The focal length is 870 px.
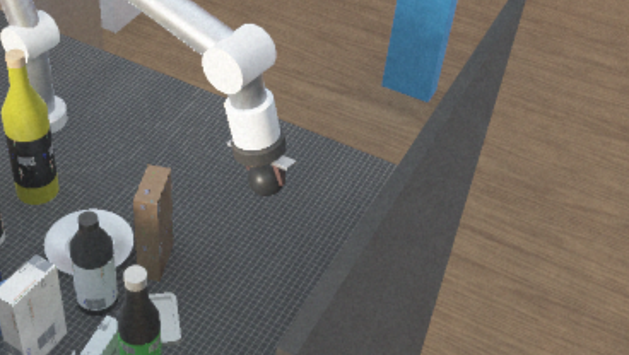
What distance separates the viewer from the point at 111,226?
1479mm

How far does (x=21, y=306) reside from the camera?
117.7cm

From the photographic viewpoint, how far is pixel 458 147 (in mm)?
1314

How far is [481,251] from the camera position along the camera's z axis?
2471mm

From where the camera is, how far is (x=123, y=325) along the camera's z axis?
3.840 feet

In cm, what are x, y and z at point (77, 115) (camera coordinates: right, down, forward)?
(-47.0, -12.3, 169.6)

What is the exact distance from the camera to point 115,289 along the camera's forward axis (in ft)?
4.425

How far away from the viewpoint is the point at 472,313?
7.585 feet

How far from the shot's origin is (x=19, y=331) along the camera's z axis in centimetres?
120.0

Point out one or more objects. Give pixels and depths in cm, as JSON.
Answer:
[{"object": "bottle", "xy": [28, 135], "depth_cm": 140.2}]
